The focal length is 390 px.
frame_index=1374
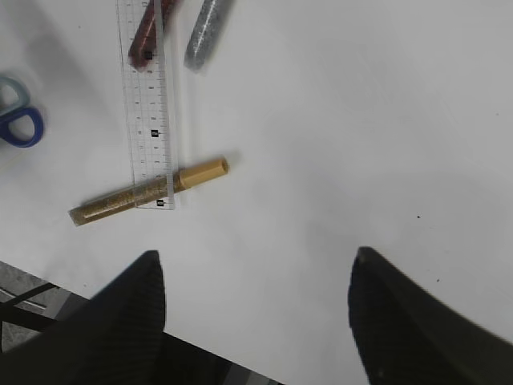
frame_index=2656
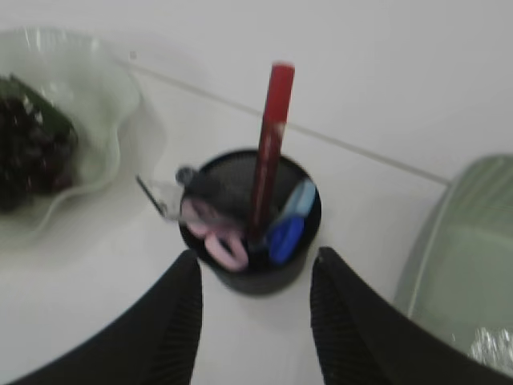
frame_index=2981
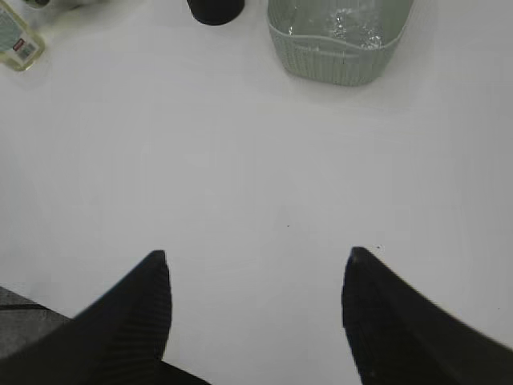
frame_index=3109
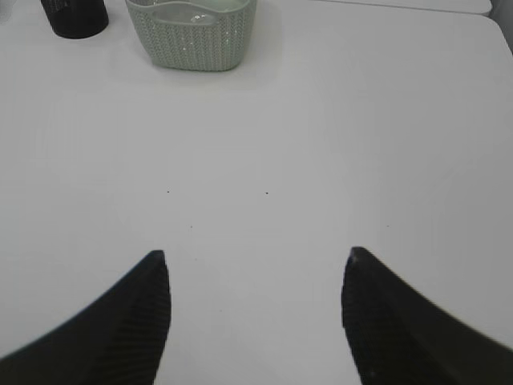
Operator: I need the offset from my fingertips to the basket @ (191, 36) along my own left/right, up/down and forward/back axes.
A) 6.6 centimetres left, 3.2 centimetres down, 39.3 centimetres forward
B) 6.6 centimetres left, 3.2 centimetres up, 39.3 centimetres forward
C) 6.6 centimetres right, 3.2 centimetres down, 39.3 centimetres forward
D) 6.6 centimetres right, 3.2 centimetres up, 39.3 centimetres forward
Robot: B
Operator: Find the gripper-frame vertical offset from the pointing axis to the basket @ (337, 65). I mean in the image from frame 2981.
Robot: 0.5 centimetres up.
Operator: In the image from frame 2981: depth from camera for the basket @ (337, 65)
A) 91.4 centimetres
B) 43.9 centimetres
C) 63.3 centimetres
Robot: B
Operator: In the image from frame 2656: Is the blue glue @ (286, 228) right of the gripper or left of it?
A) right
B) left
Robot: A
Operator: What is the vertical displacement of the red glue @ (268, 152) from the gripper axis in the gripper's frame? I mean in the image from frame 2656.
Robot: 0.5 centimetres up.
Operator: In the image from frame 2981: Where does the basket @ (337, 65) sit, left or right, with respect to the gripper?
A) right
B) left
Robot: A
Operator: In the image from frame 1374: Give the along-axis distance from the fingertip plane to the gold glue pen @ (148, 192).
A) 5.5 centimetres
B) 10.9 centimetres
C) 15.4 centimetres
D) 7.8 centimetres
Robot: C
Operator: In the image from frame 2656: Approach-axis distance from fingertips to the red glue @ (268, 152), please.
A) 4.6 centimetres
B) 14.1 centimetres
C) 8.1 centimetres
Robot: C
